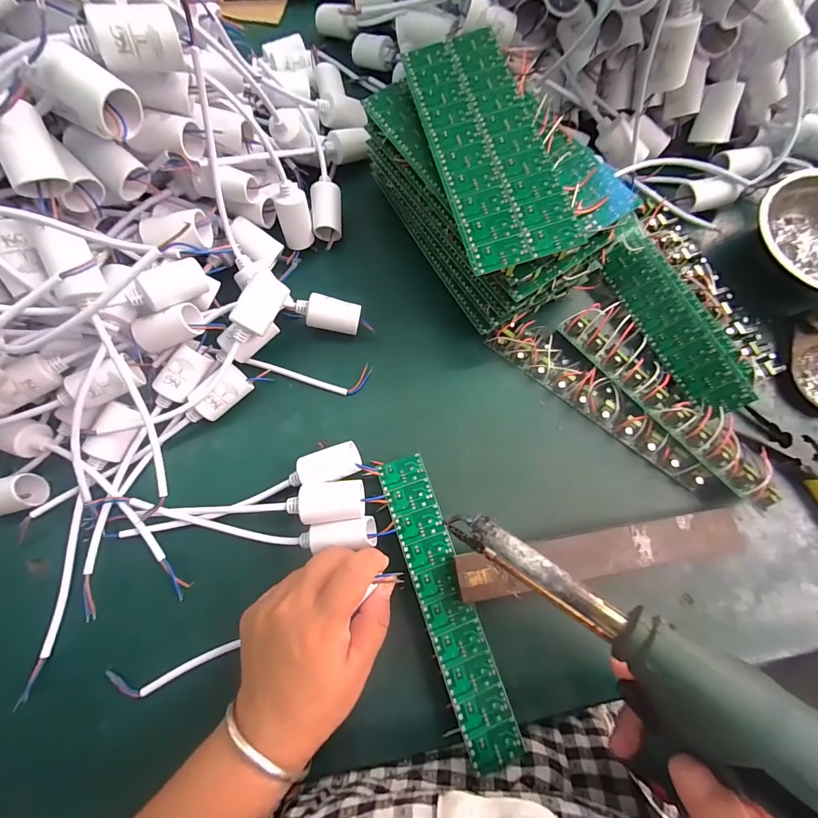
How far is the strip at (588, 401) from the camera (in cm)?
31.7
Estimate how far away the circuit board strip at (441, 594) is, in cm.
26.9
